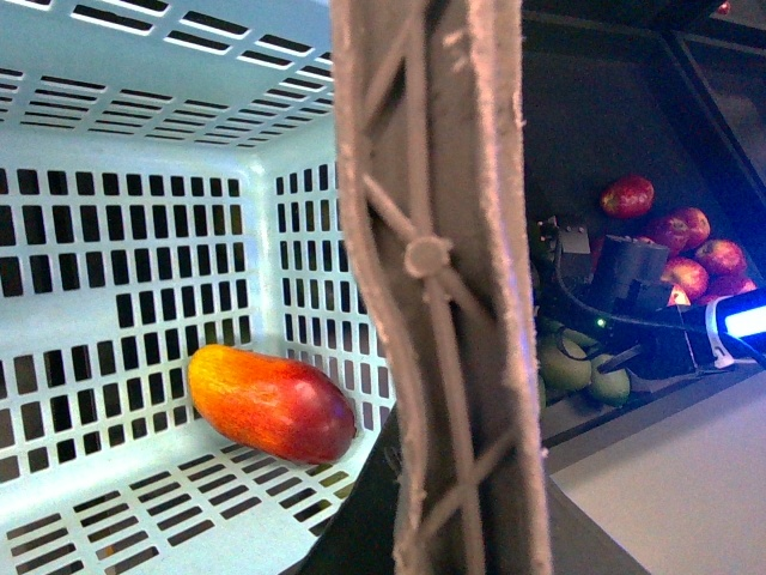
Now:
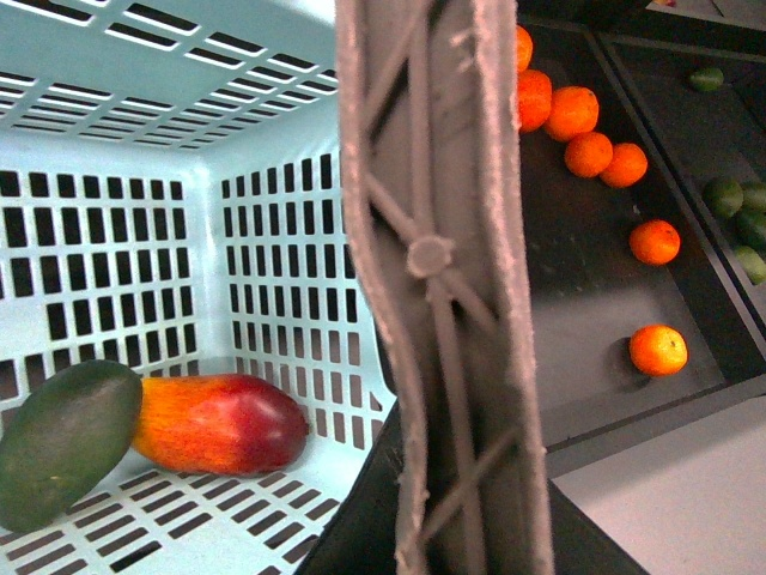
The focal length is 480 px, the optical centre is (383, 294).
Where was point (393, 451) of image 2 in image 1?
on the gripper
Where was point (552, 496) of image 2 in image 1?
on the gripper
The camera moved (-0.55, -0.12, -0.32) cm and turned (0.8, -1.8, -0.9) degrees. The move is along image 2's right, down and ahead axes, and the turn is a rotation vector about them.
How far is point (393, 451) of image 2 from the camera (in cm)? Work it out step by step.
In image 1: it moves with the camera, so can't triangulate
Depth ≈ 7.9 cm
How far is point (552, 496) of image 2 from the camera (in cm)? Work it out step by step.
In image 1: it moves with the camera, so can't triangulate
Depth ≈ 7.5 cm
